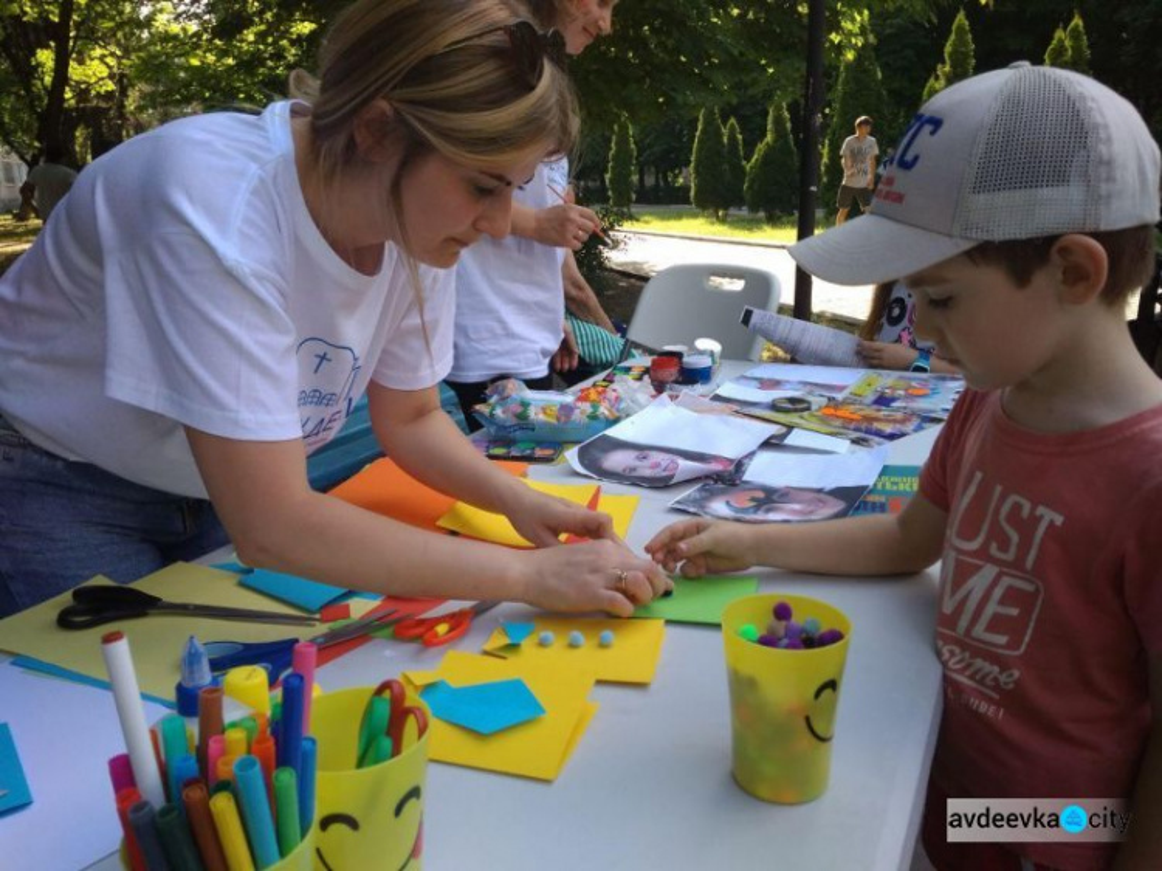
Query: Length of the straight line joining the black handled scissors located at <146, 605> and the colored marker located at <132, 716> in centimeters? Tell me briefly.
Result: Close to 47.9 centimetres.
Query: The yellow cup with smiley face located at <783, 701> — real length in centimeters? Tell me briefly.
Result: Somewhere around 13.1 centimetres.
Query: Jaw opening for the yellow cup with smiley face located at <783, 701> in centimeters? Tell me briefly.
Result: 6.8 centimetres, roughly.
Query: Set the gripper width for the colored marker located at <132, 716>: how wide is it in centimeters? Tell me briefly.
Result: Somewhere near 1.3 centimetres.
